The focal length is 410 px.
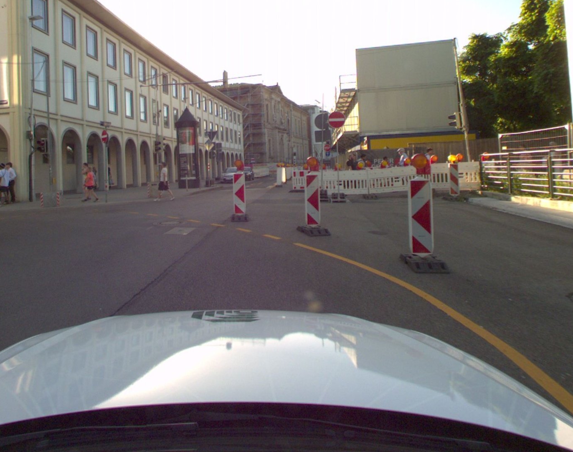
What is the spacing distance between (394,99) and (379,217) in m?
18.2

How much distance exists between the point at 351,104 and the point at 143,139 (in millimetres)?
16654

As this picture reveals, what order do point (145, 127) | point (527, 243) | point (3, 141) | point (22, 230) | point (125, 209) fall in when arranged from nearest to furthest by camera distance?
point (527, 243) < point (22, 230) < point (125, 209) < point (3, 141) < point (145, 127)

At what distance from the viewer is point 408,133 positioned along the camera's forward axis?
2950 centimetres

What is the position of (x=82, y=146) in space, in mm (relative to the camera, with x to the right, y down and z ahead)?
(-12018, -4483, 21832)

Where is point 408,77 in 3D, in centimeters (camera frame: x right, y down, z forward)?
(773, -953, 2668)

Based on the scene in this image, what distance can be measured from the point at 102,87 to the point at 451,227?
23.0 metres

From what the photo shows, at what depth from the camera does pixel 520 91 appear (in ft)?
81.8

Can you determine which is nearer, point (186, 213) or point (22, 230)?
point (22, 230)

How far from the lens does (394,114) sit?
27.1 metres

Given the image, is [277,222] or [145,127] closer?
[277,222]

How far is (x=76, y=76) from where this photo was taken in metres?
20.8

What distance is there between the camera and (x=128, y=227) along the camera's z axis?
30.1 ft

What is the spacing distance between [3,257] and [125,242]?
6.79 ft

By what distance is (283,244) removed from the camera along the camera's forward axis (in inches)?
291

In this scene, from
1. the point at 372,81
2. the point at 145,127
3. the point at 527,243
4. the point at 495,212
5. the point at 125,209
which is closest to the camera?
the point at 527,243

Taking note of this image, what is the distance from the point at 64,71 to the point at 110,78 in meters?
3.83

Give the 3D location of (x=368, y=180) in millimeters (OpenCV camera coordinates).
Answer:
(3035, -1795, 16277)

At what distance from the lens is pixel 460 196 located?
48.7 ft

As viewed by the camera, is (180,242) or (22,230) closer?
(180,242)

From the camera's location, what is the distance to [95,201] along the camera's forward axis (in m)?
16.9

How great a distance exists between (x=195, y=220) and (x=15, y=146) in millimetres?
12173

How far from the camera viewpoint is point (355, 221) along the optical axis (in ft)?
32.8
